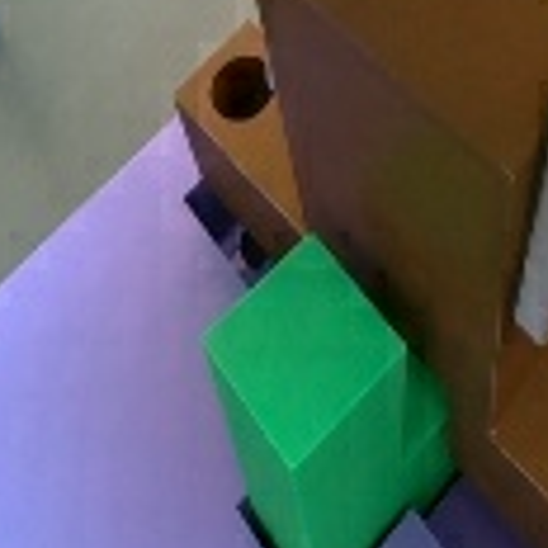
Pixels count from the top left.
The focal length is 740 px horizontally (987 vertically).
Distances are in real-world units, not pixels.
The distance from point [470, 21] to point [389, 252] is 0.047 m.
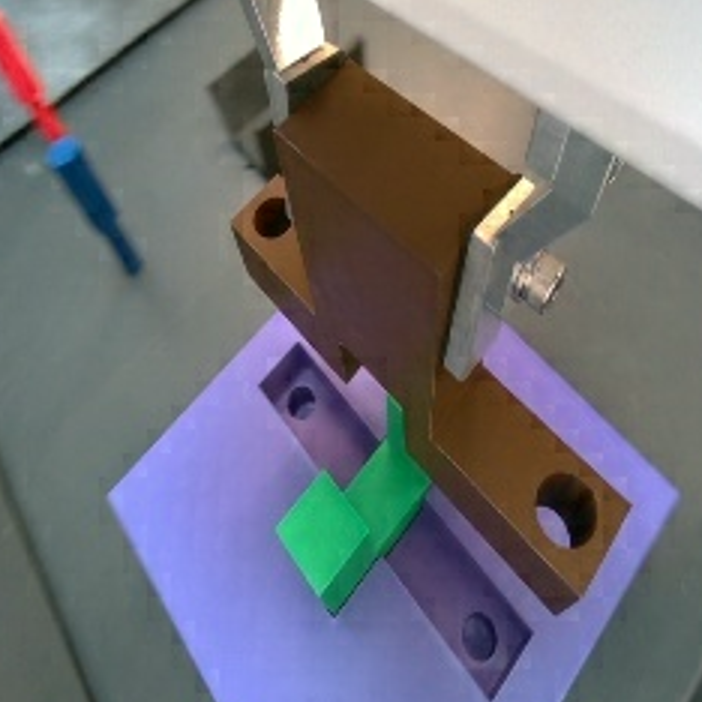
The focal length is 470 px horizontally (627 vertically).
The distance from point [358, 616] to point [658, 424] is 0.230 m.
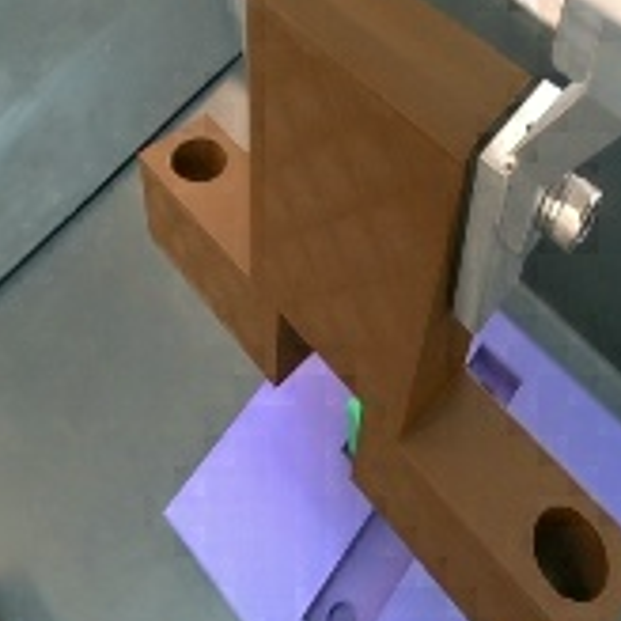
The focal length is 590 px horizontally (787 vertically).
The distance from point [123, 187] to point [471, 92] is 0.474 m.
